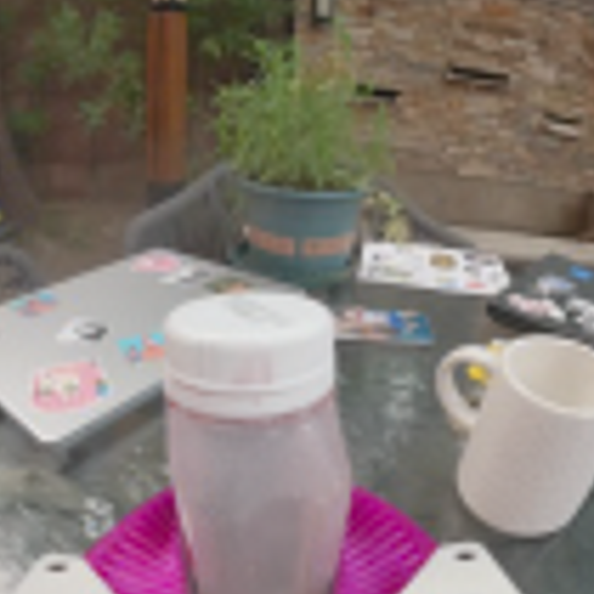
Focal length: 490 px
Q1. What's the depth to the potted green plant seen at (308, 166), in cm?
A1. 56 centimetres.

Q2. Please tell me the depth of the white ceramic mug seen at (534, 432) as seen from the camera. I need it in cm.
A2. 26 centimetres.

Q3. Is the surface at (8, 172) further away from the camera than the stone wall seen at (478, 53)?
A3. No.

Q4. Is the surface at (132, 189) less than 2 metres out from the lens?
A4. No.

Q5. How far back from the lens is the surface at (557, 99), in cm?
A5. 297 centimetres.

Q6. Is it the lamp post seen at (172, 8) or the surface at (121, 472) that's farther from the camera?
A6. The lamp post seen at (172, 8).

